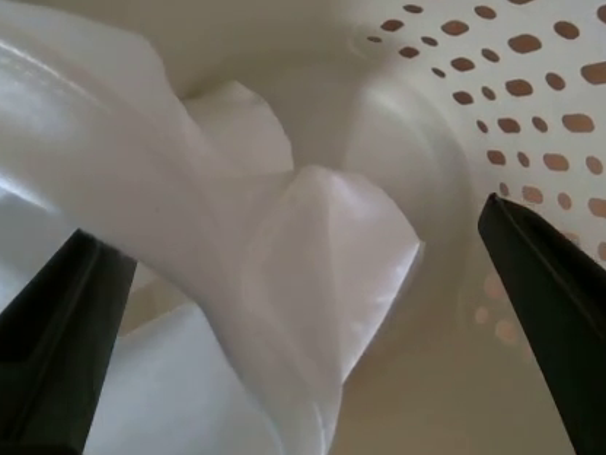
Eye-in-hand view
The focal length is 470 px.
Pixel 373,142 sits 45 centimeters from the camera.
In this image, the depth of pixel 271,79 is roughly 43 centimeters.
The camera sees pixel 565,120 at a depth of 33 centimeters.
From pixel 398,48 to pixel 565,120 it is 14 centimeters.
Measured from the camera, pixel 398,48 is 39 centimeters away.
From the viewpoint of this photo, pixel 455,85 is 39 centimeters away.
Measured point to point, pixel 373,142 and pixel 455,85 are 9 centimeters apart.
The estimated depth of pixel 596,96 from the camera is 29 centimeters.
